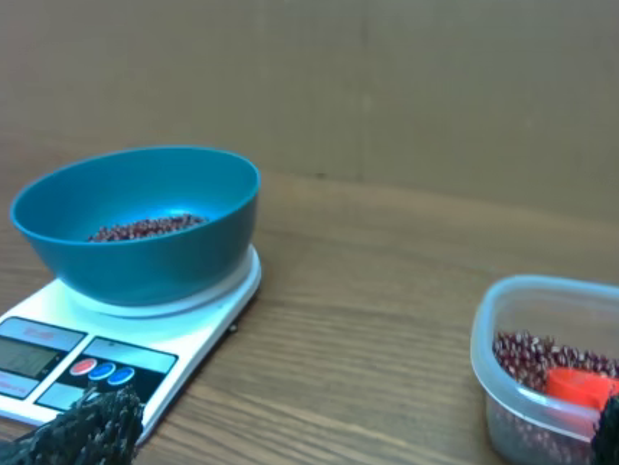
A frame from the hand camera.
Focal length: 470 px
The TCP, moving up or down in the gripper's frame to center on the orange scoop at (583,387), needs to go 113 millimetres down.
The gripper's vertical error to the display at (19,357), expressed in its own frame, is 125 millimetres down.
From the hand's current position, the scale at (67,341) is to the left.
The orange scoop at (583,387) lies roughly 214 millimetres from the fingertips.
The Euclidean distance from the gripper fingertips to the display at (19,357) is 322 millimetres.
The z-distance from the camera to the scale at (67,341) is 321 millimetres.
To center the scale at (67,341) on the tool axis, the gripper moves 213 millimetres left and 122 millimetres down.
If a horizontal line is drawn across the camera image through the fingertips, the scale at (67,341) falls above it.
